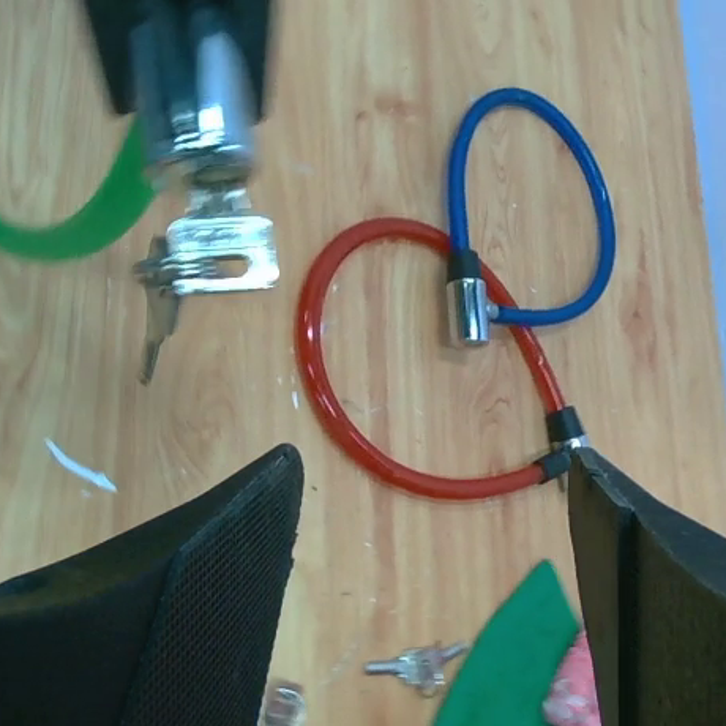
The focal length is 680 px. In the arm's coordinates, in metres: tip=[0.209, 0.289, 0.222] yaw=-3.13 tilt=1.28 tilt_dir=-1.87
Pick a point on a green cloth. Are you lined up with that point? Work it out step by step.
Green cloth: pixel (490, 725)
Going straight down, the gripper lands at: (104, 513)
Offset right in the image ≈ 0.228 m
Offset up in the image ≈ -0.110 m
Image right, in the arm's axes = (cos(yaw), sin(yaw)) = (cos(-3.13), sin(-3.13)) = (-1.000, -0.012)
Image up, in the arm's axes = (-sin(yaw), cos(yaw)) = (0.012, -1.000)
Move = offset right × image right + offset up × image up = 0.228 × (-1.000, -0.012) + (-0.110) × (0.012, -1.000) = (-0.229, 0.107) m
New position = tip + move = (0.209, 0.289) + (-0.229, 0.107) = (-0.020, 0.396) m
Distance to move = √((-0.229)² + 0.107²) = 0.253 m
Lined up (within 0.02 m)? 0.253 ≥ 0.02, so no
